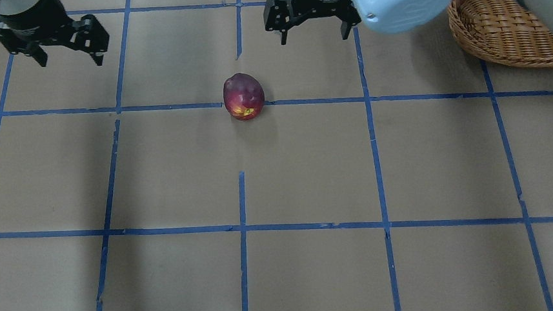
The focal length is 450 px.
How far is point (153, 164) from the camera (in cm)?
84.1
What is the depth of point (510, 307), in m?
0.72
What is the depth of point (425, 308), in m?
0.72
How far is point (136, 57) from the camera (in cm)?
94.4
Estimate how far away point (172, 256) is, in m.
0.77
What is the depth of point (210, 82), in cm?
90.7
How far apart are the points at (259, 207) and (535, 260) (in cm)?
45.9
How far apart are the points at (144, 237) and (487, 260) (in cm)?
57.7
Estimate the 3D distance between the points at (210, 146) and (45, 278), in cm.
36.2
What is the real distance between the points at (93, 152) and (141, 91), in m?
0.15
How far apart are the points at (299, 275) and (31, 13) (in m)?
0.56
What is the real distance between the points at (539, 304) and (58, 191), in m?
0.83
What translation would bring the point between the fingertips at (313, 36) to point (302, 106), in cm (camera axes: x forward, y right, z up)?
19.0, 1.4, -10.4
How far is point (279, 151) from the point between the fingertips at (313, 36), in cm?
24.8
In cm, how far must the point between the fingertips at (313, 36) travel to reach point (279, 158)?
25.3
